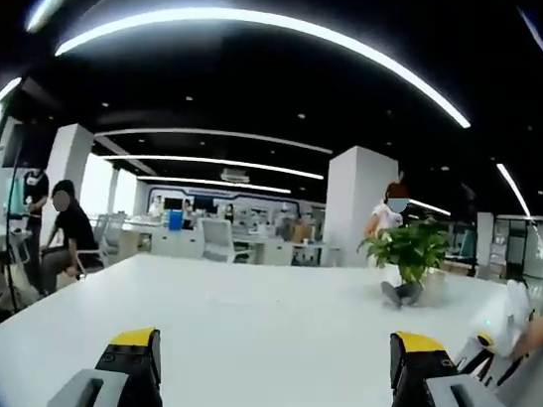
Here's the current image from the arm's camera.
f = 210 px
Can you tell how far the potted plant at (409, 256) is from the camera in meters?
0.64
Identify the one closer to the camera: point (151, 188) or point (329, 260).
point (329, 260)
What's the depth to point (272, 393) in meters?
0.21
